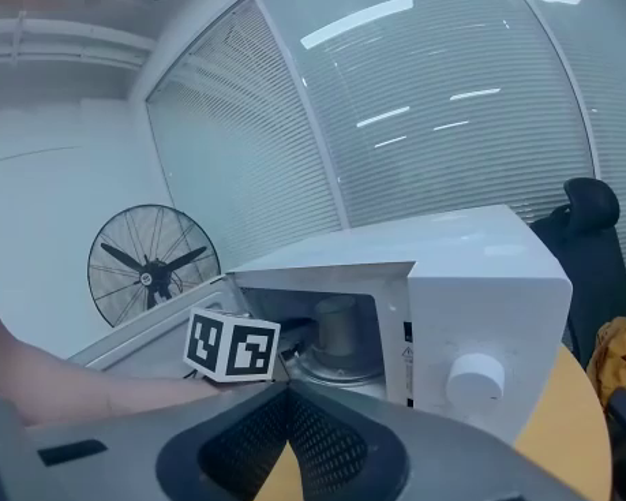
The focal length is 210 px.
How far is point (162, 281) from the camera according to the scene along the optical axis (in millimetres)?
936

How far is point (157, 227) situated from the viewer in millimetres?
900

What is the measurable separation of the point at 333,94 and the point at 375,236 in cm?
75.5

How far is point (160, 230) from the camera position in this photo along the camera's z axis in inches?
35.75

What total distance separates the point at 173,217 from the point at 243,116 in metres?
0.615

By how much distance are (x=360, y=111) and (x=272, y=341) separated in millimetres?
854

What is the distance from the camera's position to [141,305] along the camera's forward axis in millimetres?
853

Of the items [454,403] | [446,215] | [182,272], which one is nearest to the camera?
[454,403]

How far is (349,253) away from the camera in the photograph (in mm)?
236

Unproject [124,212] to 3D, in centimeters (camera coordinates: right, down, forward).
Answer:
(-94.1, -23.0, 80.5)

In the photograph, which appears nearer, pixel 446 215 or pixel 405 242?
pixel 405 242

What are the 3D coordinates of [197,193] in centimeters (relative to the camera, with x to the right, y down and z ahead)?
(-69.0, -36.6, 113.1)

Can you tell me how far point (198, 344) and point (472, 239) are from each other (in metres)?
0.280

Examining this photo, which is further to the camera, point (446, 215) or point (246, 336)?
point (446, 215)

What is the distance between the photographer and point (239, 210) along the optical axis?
3.444ft

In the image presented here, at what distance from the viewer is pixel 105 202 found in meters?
0.956

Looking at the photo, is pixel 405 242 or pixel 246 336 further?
pixel 405 242

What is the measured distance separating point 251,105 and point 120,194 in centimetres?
102.5

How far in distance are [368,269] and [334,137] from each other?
77.1 centimetres

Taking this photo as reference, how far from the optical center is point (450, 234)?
0.196 m

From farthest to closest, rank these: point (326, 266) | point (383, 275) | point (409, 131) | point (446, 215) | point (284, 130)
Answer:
point (284, 130) → point (409, 131) → point (446, 215) → point (326, 266) → point (383, 275)

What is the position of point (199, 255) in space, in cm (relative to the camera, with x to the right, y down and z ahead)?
(-59.8, 1.7, 99.8)

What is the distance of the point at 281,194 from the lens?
94.0 cm
